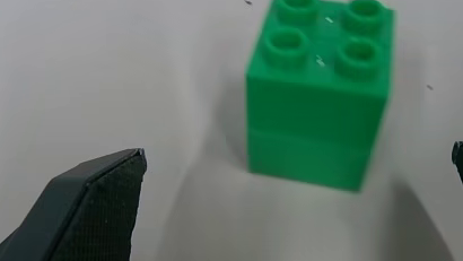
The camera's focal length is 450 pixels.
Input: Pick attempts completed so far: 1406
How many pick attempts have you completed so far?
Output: 1406 pick attempts
Input: Could a parallel gripper set to 1.9cm close around the green cube near (322, 86)?
Output: No
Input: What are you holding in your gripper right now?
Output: nothing
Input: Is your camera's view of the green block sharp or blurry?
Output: somewhat blurry
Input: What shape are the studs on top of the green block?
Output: round
